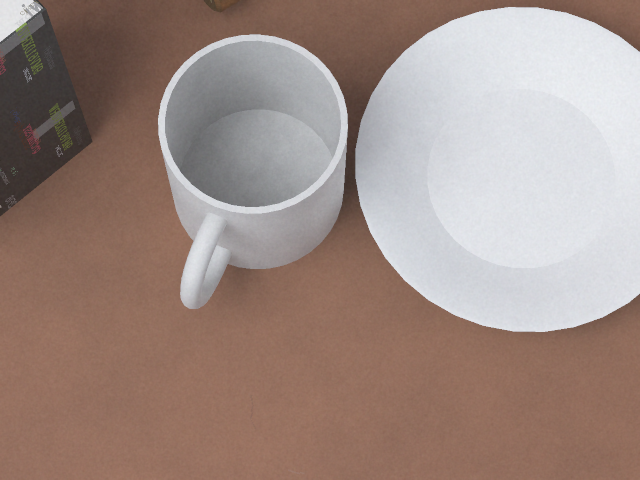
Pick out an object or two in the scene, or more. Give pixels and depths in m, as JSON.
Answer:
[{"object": "mug", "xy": [252, 154], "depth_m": 0.890}]

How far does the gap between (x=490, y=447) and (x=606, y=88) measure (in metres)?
0.186

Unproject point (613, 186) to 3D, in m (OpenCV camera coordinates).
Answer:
(0.143, -0.026, 0.887)

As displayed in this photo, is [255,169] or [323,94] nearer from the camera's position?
[323,94]

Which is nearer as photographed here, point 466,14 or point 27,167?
point 27,167

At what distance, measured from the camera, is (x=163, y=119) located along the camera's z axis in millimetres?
800

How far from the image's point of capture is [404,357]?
867 mm

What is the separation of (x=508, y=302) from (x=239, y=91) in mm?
163

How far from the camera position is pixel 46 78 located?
791 mm

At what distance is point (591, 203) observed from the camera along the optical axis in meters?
0.884

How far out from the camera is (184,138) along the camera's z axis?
871mm

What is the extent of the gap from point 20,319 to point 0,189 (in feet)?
0.210

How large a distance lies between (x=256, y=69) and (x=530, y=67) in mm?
144

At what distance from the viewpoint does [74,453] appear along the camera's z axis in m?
0.853

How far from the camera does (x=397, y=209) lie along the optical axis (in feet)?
2.863

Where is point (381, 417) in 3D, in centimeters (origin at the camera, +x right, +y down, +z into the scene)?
(2.9, 8.4, 85.9)

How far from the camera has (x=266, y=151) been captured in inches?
35.05
